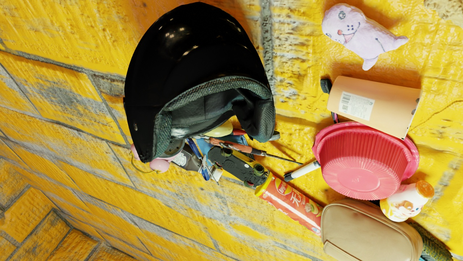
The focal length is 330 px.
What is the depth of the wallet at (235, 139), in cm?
83.5
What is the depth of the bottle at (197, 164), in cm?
95.4
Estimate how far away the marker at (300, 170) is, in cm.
77.0
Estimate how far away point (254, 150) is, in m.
0.703
